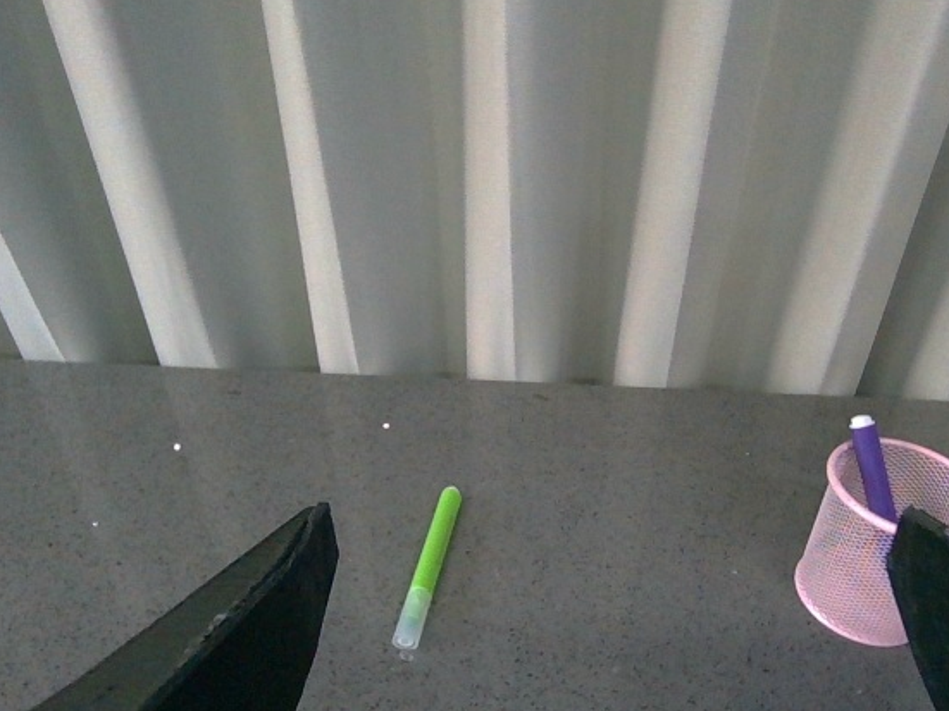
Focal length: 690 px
From the lens, the purple pen is about 416mm away.
From the lens, the lime-green marker is about 409mm away.
To bring the tool in line with the purple pen, nudge it right.
Measured in the wrist cam image, the lime-green marker's vertical distance from the end effector's aim line is 254mm down.
The sideways correction needed to align the end effector with the lime-green marker is 87mm to the left.
